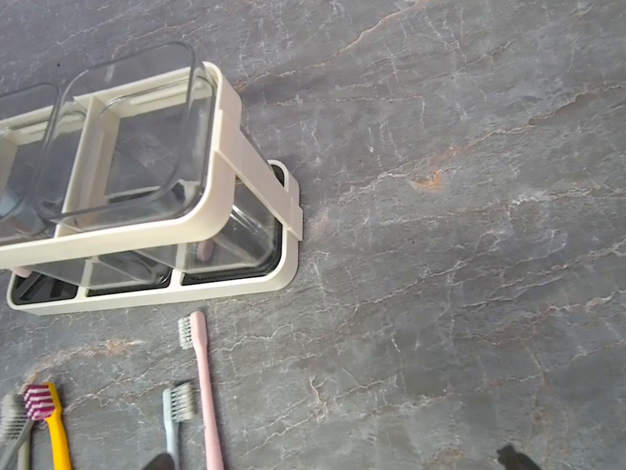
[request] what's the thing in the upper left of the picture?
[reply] it's a cream-coloured rack holding clear cups or bins.
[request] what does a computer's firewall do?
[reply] filters network traffic
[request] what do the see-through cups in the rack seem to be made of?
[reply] clear plastic
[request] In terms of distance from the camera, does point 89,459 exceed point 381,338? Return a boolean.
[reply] true
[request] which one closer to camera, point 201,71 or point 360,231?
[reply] point 201,71
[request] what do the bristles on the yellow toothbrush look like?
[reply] they're striped in dark pinkish-red and white.
